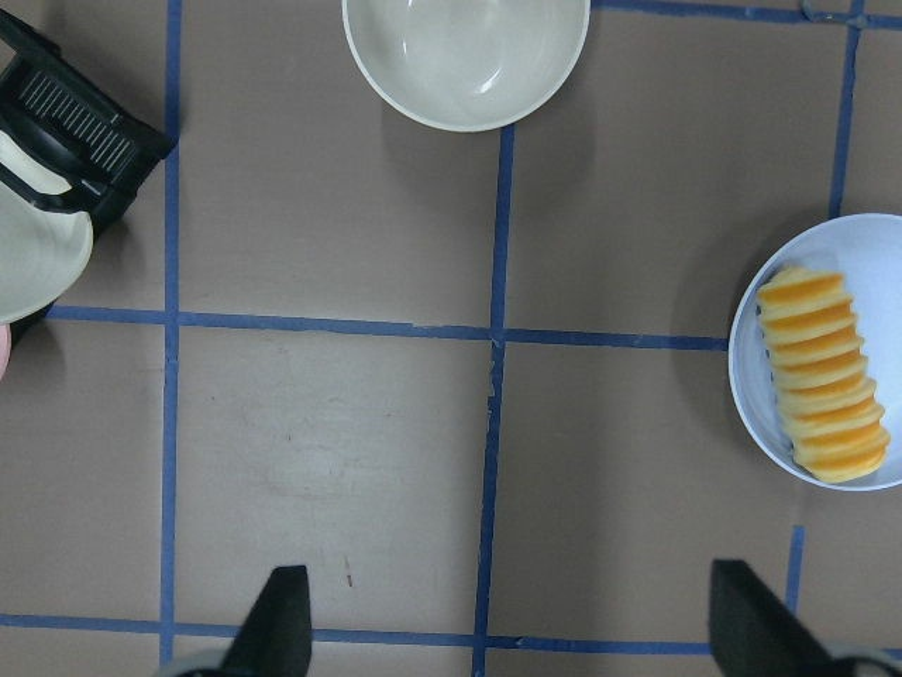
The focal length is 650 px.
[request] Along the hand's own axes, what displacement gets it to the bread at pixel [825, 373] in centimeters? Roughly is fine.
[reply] 24 to the right; 0 up; 29 forward
